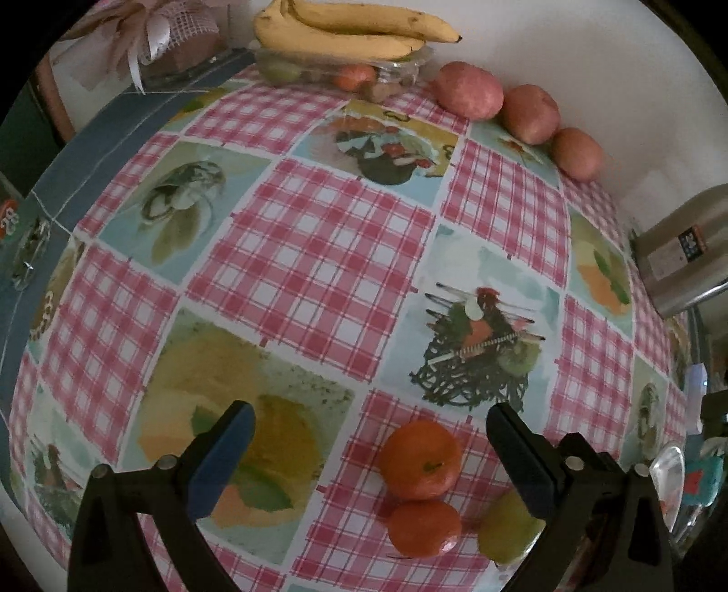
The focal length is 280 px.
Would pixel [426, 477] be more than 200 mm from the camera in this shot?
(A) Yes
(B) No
(B)

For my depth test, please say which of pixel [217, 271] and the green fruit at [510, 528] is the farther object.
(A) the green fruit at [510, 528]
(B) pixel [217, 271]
(B)

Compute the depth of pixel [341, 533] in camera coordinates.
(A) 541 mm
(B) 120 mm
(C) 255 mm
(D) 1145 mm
(B)

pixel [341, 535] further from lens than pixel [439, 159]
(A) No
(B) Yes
(A)

